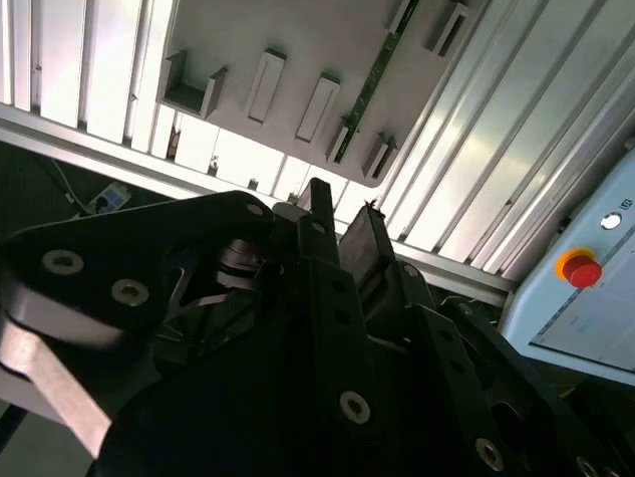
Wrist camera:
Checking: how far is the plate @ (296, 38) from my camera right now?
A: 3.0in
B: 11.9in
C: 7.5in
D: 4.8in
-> B
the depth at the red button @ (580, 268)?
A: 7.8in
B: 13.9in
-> B
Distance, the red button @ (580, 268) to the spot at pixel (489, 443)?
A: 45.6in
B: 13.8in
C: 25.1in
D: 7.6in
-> B
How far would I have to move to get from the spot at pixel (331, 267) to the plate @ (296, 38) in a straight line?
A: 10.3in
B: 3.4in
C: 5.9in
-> A
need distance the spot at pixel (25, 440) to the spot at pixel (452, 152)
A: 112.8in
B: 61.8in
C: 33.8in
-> B
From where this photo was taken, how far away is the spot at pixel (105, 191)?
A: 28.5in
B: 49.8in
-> B
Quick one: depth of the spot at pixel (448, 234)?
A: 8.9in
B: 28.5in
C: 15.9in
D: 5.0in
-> C
